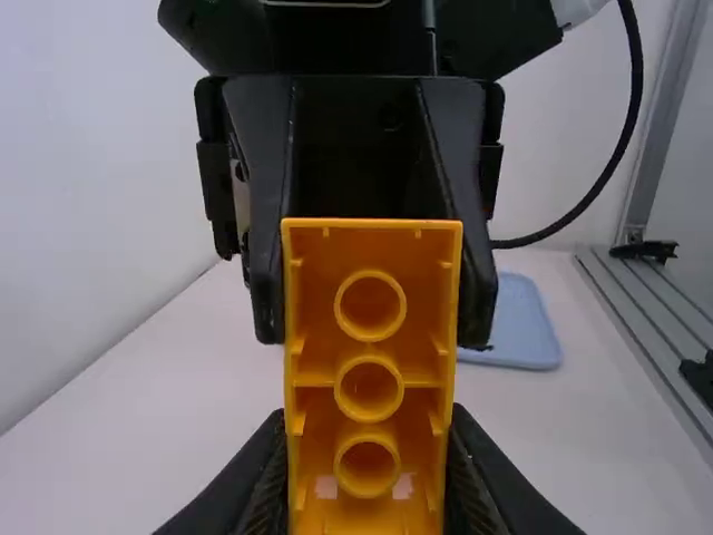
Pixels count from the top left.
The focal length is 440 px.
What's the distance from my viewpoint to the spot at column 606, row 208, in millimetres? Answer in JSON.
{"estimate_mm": 868}
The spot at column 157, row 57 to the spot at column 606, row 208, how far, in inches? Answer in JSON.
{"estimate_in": 33.3}
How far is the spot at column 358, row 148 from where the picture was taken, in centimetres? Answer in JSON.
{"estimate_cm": 13.7}
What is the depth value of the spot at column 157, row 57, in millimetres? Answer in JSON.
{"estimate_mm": 631}
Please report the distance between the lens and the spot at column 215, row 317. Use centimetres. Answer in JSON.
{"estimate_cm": 64.7}
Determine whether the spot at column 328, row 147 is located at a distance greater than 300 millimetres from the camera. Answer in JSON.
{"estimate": false}
